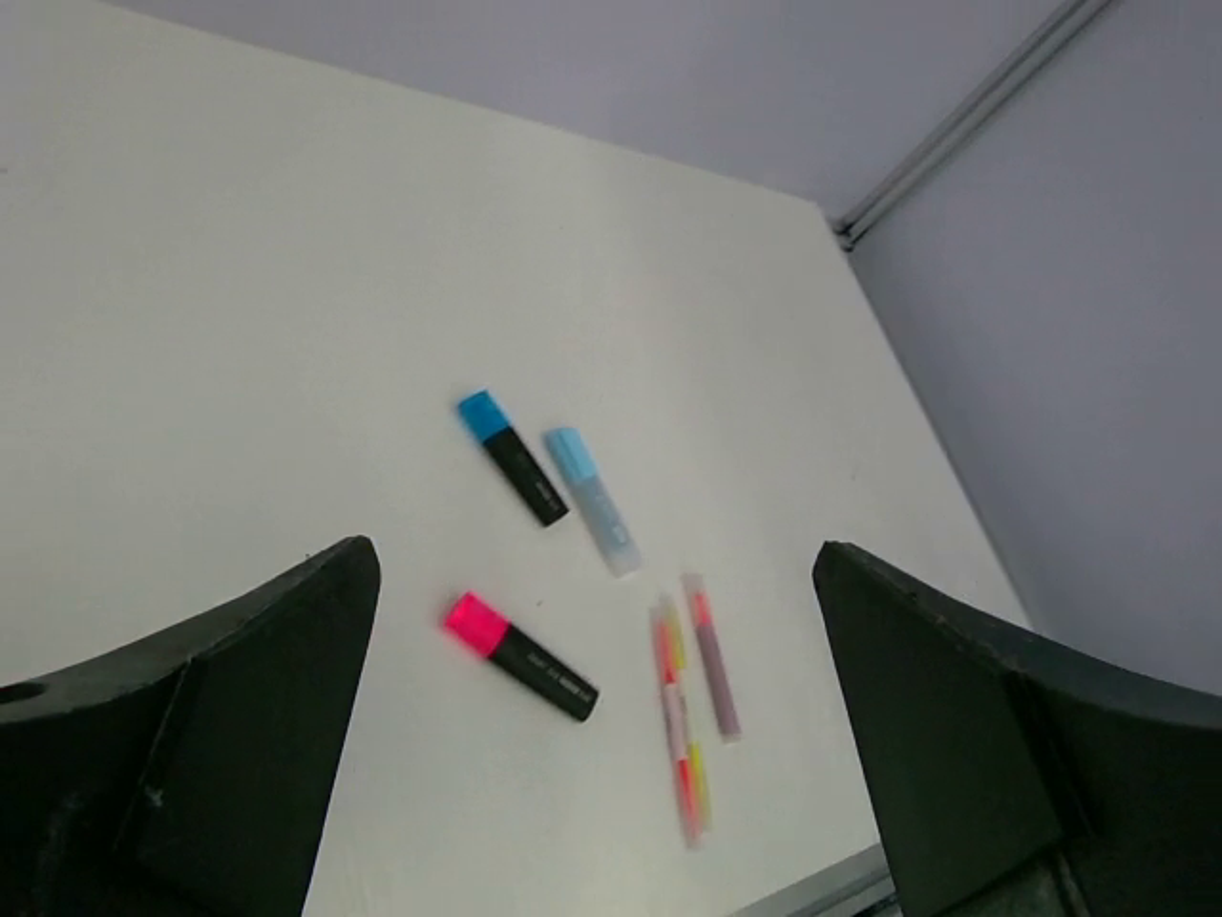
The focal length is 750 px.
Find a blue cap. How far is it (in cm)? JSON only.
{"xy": [566, 447], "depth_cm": 54.5}
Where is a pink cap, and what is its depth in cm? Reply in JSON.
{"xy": [472, 619], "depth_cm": 44.1}
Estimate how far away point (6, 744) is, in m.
0.057
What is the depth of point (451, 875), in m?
0.384
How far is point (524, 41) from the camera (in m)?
0.664
